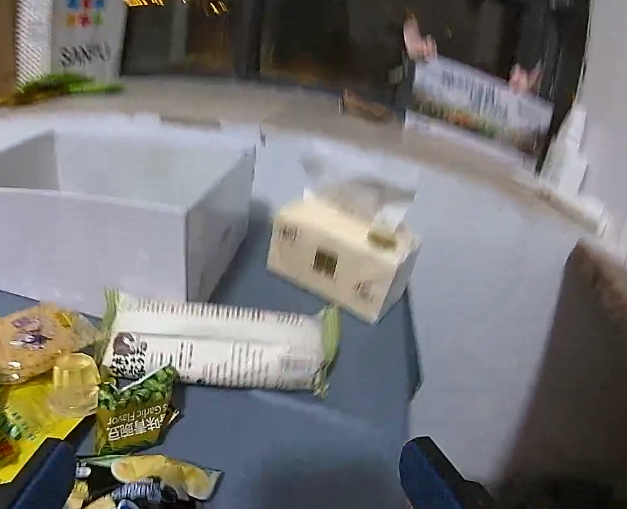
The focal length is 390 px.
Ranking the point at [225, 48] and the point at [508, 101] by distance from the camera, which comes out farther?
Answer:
the point at [225, 48]
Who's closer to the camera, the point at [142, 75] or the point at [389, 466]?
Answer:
the point at [389, 466]
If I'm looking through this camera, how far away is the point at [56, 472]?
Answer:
70 mm
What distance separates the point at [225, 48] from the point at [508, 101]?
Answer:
706 mm
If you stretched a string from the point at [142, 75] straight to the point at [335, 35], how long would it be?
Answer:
555 mm
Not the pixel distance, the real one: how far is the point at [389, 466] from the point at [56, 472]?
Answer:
233 mm
